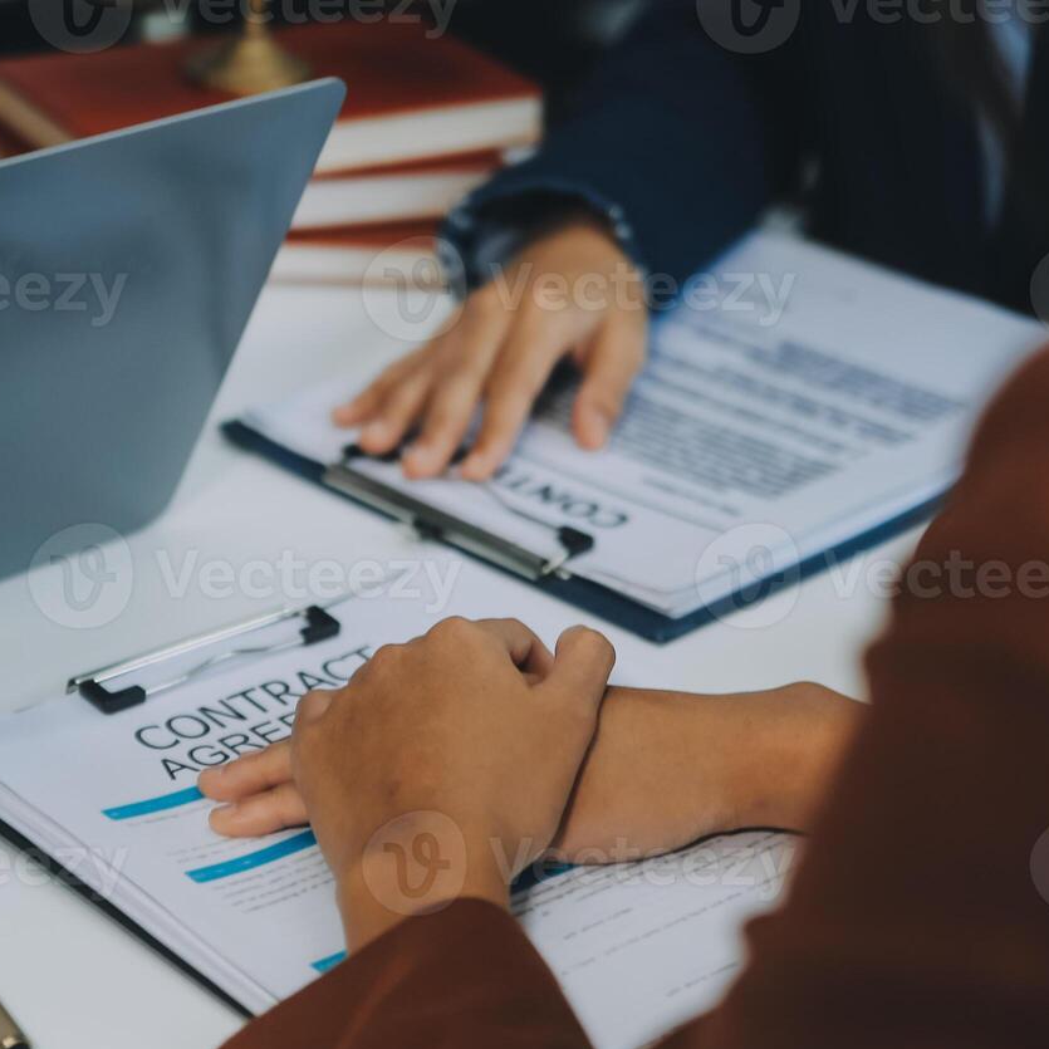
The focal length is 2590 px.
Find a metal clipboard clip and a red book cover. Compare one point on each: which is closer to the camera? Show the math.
Metal clipboard clip: at (457, 525), depth ≈ 95.2 cm
Red book cover: at (363, 54), depth ≈ 123.7 cm
Depths: 95.2 < 123.7
Closer: metal clipboard clip
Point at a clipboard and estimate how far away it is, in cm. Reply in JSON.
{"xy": [568, 542], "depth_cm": 93.4}
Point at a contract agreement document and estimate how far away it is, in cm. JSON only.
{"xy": [284, 880], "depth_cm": 77.4}
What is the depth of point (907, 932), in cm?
57.0
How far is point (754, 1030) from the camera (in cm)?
58.7
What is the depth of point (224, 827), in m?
0.787
